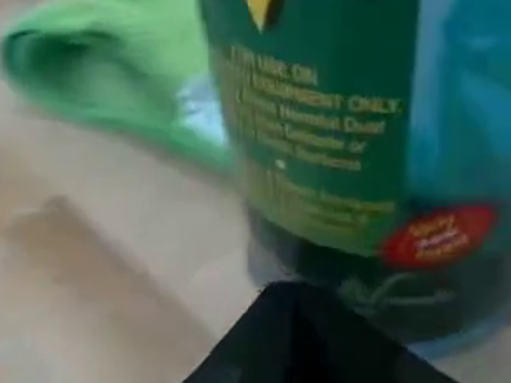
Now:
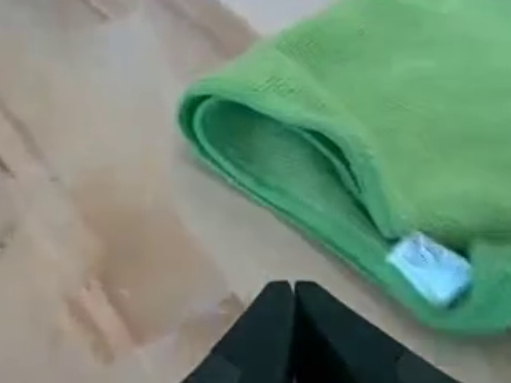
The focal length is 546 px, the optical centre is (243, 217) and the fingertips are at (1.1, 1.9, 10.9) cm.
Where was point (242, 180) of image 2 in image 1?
[68, 108]
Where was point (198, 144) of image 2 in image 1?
[22, 87]
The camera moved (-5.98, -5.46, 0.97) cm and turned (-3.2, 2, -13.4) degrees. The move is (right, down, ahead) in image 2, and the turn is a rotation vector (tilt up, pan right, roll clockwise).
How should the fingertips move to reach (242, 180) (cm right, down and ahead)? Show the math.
Same point in image 1: (68, 108)
Lens distortion: small
Without the rotation = (68, 108) rotated by (3.2, -2, 13.4) degrees = (79, 34)
Disparity in x = 79 - 242 = -163 px
Pixels from centre = 79 - 243 = -164 px
Depth = (focal length × move right - pixels from centre × move ahead) / disparity = (546 × (-5.98) - (-164) × 0.97) / (-163) = (-3265.08 - (-159.08)) / (-163) = -3106 / (-163) = 19.1 cm
Right of the camera = (x - centre x) × depth / focal length = (242 - 243) × 19.1 / 546 = 0.0 cm
Down from the camera = (y - centre y) × depth / focal length = (180 - 217) × 19.1 / 546 = -1.3 cm
From the fingertips = (right, down, depth) - fingertips = (0.0, -1.3, 19.1) - (1.1, 1.9, 10.9) = (-1.1, -3.2, 8.2) cm
Between the fingers? no
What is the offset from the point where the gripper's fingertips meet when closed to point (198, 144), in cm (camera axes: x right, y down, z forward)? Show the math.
Same point in image 1: (22, 87)
Lens distortion: small
Without the rotation = (22, 87) rotated by (3.2, -2, 13.4) degrees = (37, 1)
Disparity in x = 37 - 198 = -161 px
Pixels from centre = 37 - 243 = -206 px
Depth = (focal length × move right - pixels from centre × move ahead) / disparity = (546 × (-5.98) - (-206) × 0.97) / (-161) = (-3265.08 - (-199.82)) / (-161) = -3065.26 / (-161) = 19.0 cm
Right of the camera = (x - centre x) × depth / focal length = (198 - 243) × 19.0 / 546 = -1.6 cm
Down from the camera = (y - centre y) × depth / focal length = (144 - 217) × 19.0 / 546 = -2.5 cm
From the fingertips = (right, down, depth) - fingertips = (-1.6, -2.5, 19.0) - (1.1, 1.9, 10.9) = (-2.7, -4.4, 8.1) cm
Between the fingers? no
